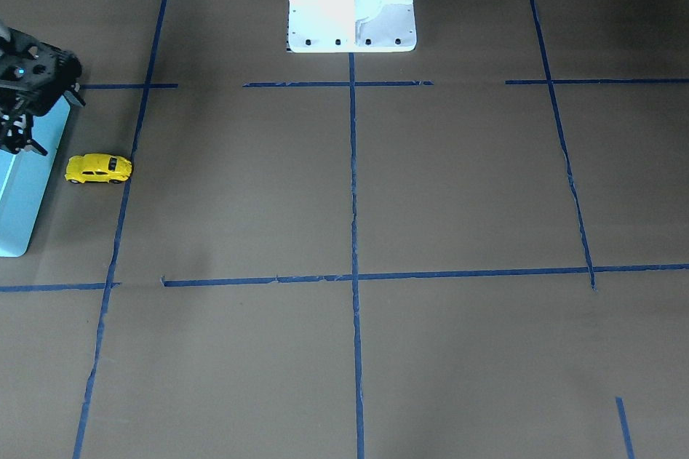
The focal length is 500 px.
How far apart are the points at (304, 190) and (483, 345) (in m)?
0.403
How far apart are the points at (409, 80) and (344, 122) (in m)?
0.166
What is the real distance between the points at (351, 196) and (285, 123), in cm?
20.3
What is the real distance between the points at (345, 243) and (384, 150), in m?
0.197
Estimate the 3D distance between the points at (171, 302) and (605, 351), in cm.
70.2
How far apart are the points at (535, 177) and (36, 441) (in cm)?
89.3
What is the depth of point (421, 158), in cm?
93.3
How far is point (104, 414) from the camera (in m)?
0.734
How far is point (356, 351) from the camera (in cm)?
78.6
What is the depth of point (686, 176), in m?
0.942
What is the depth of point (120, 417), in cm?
73.4
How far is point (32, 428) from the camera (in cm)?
72.4
